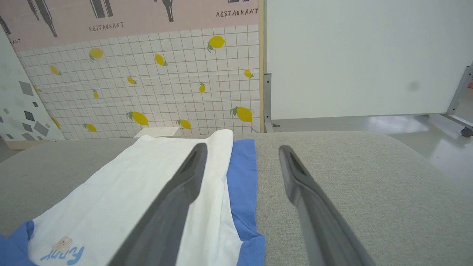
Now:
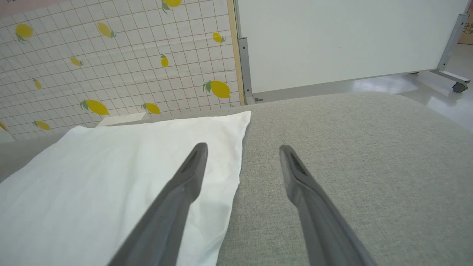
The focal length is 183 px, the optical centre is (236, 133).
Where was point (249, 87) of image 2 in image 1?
[268, 114]
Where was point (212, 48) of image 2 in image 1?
[242, 81]
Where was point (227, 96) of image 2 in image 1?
[250, 120]
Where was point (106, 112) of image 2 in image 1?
[146, 123]
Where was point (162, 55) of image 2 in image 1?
[201, 83]
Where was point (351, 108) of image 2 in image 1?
[348, 144]
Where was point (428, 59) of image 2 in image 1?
[437, 104]
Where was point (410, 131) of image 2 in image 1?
[387, 165]
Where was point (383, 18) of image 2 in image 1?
[394, 65]
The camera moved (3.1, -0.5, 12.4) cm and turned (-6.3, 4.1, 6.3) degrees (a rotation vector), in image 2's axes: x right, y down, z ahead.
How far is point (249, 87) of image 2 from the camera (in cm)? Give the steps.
In image 1: (268, 114)
Lens distortion: small
Without the rotation = (268, 114) rotated by (6.3, -4.1, -6.3) degrees = (252, 91)
Shift in y = 91 - 87 = 4 px, too small to triangulate
Depth ~ 99.5 cm
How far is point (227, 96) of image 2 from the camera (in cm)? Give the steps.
In image 1: (250, 120)
Lens distortion: small
Without the rotation = (250, 120) rotated by (6.3, -4.1, -6.3) degrees = (234, 99)
Shift in x = 234 - 227 = 7 px, too small to triangulate
Depth ~ 85.3 cm
